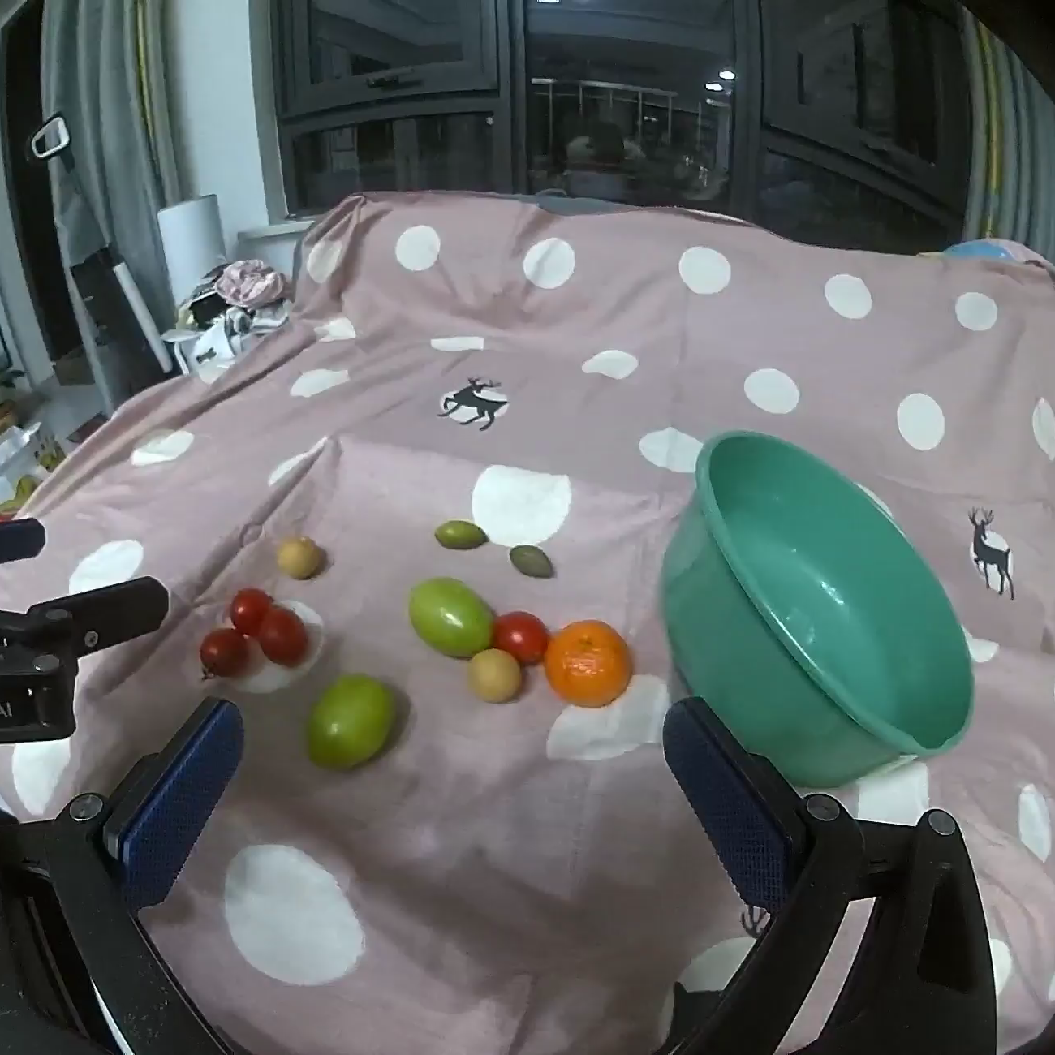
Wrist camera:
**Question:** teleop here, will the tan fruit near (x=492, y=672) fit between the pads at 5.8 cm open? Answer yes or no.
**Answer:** yes

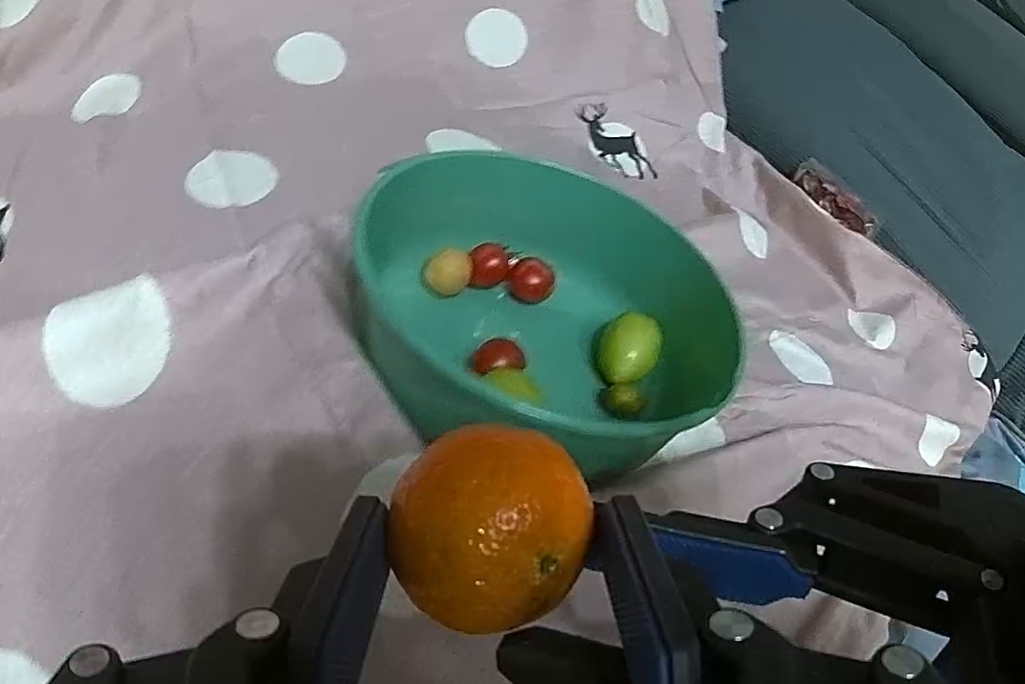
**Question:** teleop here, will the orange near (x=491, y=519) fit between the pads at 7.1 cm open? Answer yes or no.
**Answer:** yes

